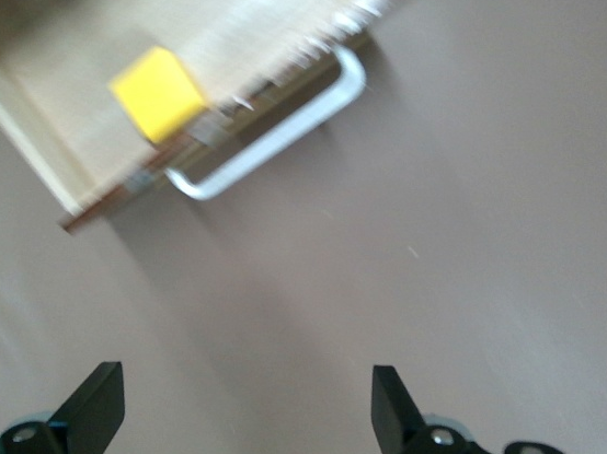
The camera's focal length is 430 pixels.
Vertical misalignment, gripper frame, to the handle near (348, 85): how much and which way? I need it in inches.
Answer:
The handle near (348, 85) is 5.6 in up.
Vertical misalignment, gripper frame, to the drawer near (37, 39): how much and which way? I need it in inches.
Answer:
The drawer near (37, 39) is 7.3 in up.
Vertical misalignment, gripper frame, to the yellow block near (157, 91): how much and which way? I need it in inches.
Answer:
The yellow block near (157, 91) is 5.3 in up.
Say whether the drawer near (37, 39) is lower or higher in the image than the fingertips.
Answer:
In the image, the drawer near (37, 39) appears higher than the fingertips.
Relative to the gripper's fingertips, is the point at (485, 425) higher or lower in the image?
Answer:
In the image, the point at (485, 425) appears lower than the gripper's fingertips.
